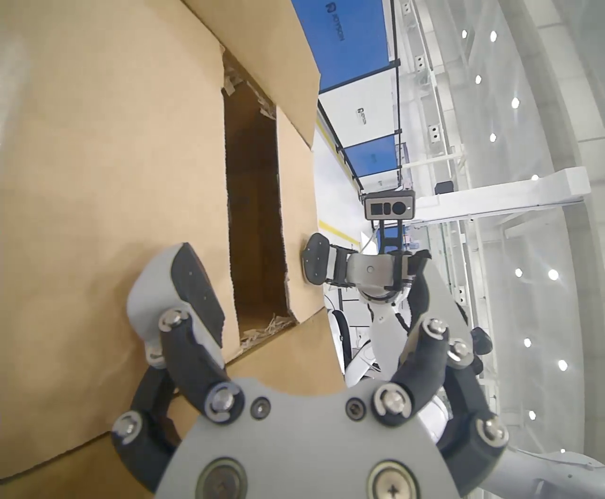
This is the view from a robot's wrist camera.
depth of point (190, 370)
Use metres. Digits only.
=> 0.07
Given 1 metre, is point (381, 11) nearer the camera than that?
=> No
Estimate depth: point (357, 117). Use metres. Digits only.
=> 3.37
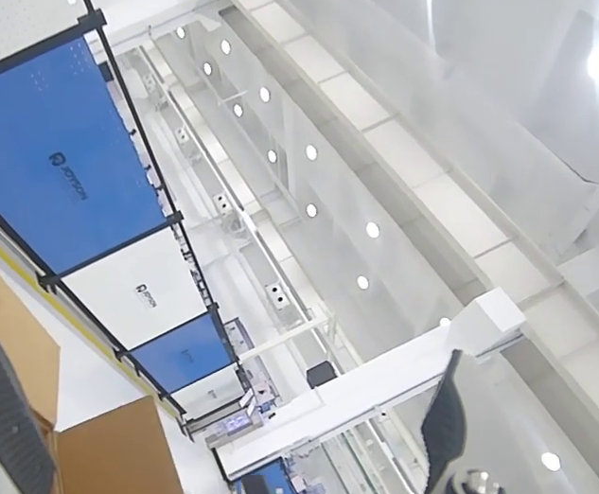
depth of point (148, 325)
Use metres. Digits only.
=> 4.18
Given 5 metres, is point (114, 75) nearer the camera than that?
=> Yes
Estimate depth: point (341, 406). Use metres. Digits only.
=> 6.12
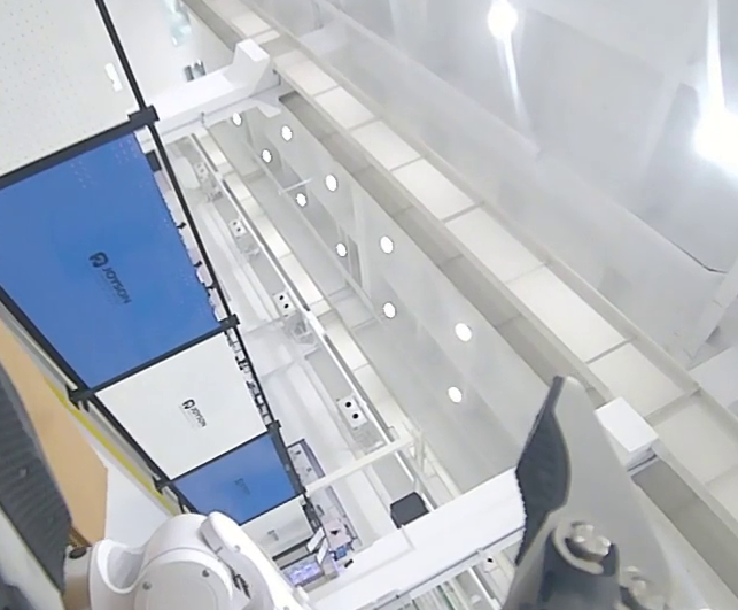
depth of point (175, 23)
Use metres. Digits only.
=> 7.81
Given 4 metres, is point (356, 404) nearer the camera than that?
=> No
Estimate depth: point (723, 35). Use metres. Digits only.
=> 4.33
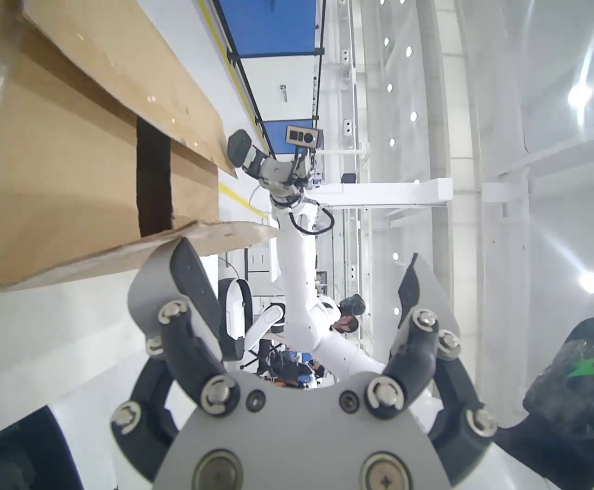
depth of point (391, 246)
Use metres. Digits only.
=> 6.81
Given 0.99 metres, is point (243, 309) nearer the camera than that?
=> No
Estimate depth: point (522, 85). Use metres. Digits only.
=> 3.46
